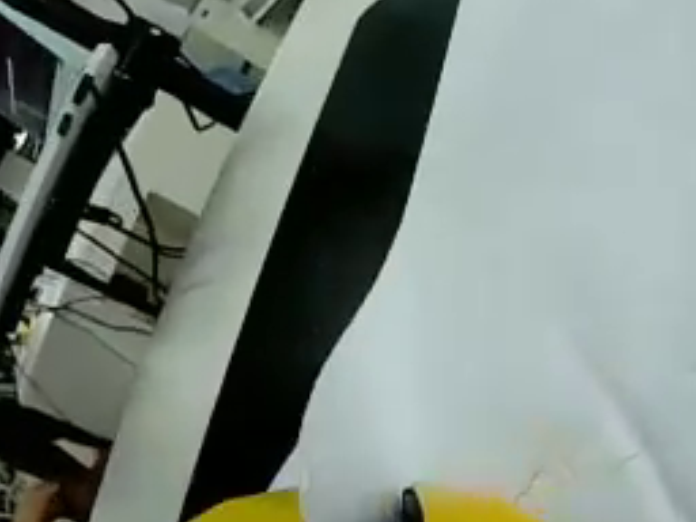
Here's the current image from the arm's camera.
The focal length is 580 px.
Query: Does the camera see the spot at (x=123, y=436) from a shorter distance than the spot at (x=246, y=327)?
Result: No
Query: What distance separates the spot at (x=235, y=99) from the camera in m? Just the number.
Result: 0.564
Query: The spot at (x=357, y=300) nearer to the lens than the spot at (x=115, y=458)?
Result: Yes
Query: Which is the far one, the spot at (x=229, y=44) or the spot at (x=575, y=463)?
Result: spot at (x=229, y=44)
